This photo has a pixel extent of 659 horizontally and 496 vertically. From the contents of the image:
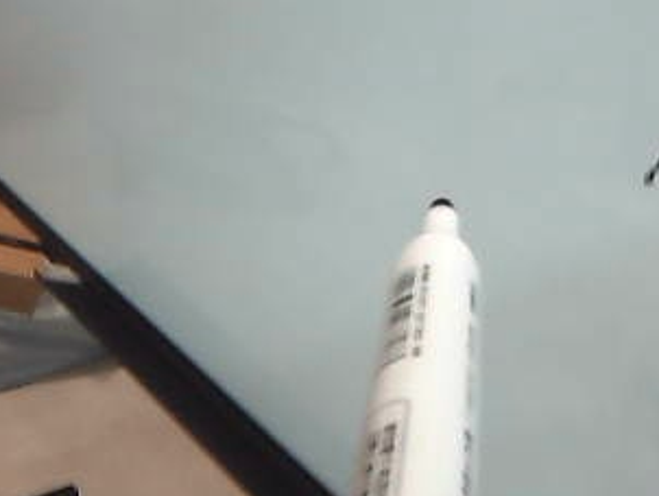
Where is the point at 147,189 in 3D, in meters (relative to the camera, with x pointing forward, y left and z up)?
(0.667, 0.116, 0.039)

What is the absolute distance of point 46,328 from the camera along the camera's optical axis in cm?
173.8

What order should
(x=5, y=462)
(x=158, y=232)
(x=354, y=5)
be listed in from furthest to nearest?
(x=5, y=462) > (x=158, y=232) > (x=354, y=5)

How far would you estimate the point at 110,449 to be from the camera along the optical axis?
161.8 cm

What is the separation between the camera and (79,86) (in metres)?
0.722

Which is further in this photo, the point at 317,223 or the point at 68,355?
the point at 68,355

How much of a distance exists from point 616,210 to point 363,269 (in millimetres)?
160

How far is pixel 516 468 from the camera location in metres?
0.450

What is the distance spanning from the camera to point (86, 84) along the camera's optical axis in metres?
0.713

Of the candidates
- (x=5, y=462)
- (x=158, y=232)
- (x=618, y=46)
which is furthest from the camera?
(x=5, y=462)

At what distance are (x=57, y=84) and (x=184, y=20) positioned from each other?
0.557 ft

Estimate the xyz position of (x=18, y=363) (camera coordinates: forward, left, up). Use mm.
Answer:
(1709, 490, -182)

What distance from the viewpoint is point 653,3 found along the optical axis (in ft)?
1.186

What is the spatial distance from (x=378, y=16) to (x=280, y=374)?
0.707ft

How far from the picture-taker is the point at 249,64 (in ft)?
1.859

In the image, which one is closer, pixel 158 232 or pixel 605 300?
pixel 605 300

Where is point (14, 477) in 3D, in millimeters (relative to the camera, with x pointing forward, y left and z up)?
(1524, 439, -322)

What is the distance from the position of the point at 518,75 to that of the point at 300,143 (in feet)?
0.514

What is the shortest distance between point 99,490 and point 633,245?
128.3cm

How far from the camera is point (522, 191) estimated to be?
0.424 meters

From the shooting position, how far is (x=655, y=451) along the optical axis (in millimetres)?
390

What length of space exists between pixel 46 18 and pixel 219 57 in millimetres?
217

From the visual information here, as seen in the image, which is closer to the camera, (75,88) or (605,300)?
(605,300)
